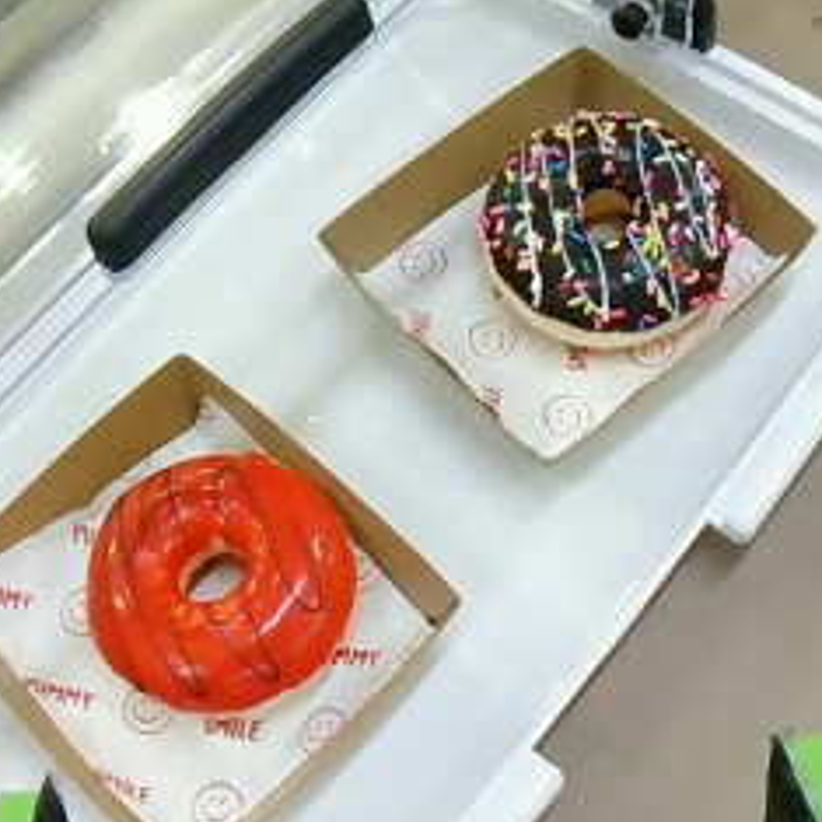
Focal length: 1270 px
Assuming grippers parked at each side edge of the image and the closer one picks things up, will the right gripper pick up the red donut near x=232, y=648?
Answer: no
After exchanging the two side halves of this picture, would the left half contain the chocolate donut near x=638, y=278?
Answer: yes
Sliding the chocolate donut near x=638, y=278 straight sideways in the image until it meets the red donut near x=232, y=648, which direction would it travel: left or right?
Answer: left
